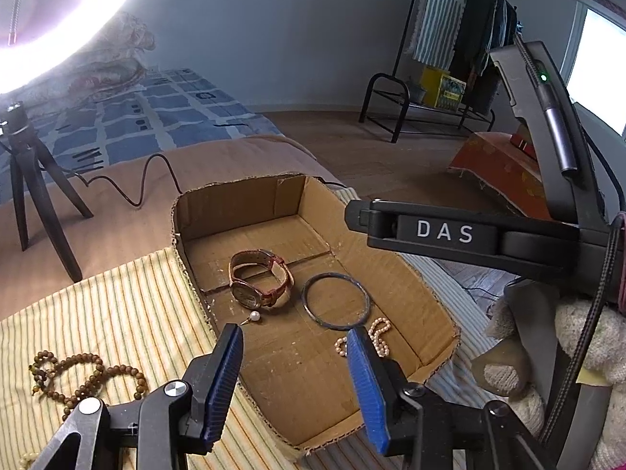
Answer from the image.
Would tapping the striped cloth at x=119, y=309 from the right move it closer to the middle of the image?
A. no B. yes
A
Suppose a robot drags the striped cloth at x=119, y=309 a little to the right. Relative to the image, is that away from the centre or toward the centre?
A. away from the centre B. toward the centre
B
